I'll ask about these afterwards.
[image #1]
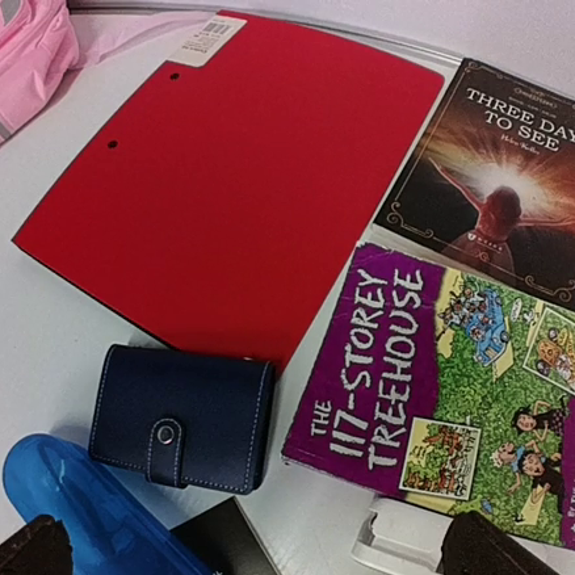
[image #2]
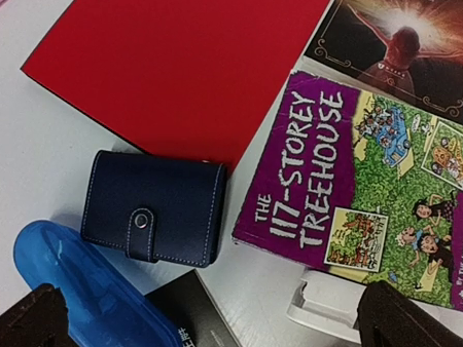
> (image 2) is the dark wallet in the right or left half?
left
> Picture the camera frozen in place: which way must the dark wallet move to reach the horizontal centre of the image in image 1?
right
